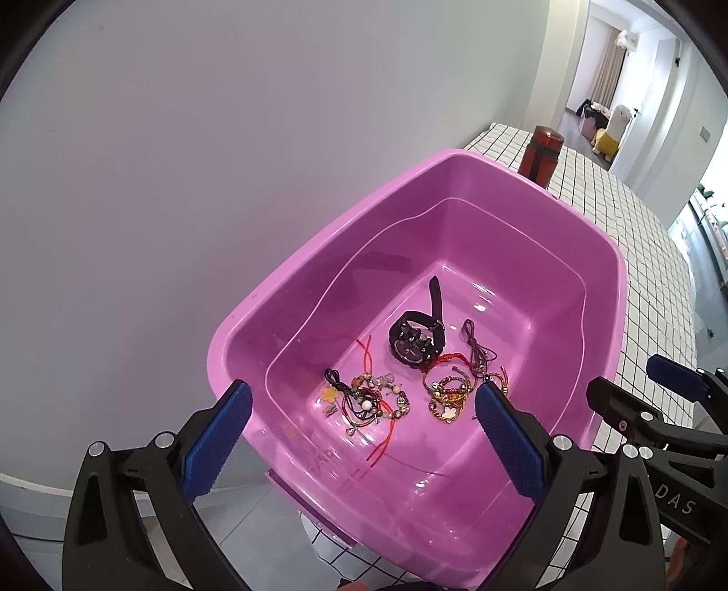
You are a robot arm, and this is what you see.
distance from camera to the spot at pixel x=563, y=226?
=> 25.0 cm
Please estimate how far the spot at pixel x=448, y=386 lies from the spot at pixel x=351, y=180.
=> 30.5 cm
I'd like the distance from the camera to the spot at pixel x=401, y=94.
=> 32.9 cm
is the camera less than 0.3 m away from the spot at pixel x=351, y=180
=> No
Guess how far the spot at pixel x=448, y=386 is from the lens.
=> 32.7 cm
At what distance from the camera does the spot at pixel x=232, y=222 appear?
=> 24.5 cm
